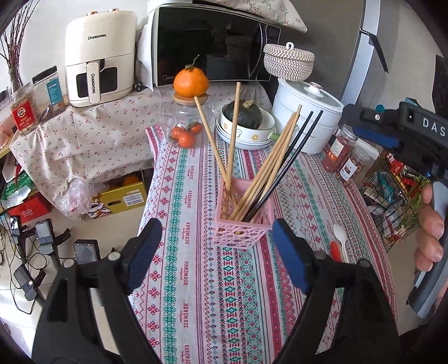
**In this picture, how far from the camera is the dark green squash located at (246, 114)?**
About 39.7 cm from the camera.

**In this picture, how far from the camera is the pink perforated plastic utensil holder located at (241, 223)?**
About 19.8 cm from the camera.

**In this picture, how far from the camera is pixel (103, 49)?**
About 28.6 cm from the camera.

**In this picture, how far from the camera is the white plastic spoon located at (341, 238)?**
About 28.3 cm from the camera.

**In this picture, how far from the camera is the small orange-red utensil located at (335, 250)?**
About 26.4 cm from the camera.

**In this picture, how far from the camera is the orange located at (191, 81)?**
About 32.5 cm from the camera.

